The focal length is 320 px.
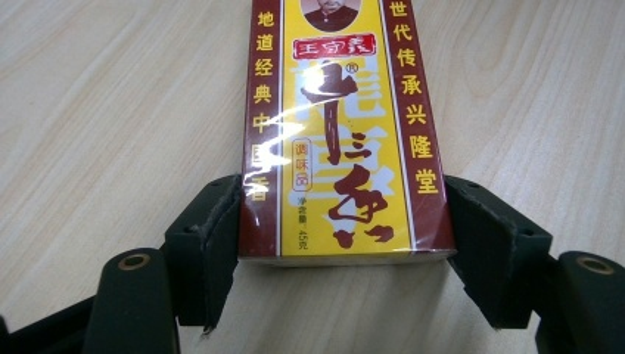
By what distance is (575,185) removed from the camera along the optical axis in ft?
0.365

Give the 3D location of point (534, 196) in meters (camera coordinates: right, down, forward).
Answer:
(0.078, 0.007, 0.111)

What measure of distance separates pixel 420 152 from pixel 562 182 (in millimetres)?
69

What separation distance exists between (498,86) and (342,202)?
0.094 m

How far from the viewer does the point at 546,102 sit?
123mm

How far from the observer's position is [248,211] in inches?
3.11

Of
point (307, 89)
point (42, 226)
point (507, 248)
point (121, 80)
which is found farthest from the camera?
point (121, 80)

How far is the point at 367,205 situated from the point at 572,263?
0.133 ft

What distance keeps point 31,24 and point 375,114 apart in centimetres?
18.1

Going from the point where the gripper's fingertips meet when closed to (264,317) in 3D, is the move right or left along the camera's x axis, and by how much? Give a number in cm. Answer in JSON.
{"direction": "left", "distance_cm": 2.6}

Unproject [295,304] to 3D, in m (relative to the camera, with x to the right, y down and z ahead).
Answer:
(-0.005, 0.042, 0.104)

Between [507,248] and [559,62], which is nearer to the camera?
[507,248]

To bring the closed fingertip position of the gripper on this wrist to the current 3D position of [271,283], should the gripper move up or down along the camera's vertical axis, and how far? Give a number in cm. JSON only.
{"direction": "down", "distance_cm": 2.9}

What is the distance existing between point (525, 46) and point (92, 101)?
0.614ft

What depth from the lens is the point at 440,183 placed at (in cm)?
7.8

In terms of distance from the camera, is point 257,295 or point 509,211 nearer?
point 509,211

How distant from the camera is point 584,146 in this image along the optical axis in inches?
4.57

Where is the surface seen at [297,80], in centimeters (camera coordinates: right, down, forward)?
(-0.4, -2.7, 9.1)

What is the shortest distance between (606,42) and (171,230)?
177 millimetres

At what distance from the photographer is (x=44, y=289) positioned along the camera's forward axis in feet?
0.364

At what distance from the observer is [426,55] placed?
0.135 metres

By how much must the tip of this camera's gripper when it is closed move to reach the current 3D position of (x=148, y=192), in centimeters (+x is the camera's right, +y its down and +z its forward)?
(-7.3, 0.0, 0.9)

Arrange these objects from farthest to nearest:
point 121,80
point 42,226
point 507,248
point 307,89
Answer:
point 121,80
point 42,226
point 307,89
point 507,248

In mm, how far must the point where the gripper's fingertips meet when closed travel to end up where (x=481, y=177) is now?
51

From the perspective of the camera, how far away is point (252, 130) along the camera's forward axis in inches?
3.41

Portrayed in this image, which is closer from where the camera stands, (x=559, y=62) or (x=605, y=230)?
(x=605, y=230)

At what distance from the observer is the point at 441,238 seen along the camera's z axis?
7.4cm
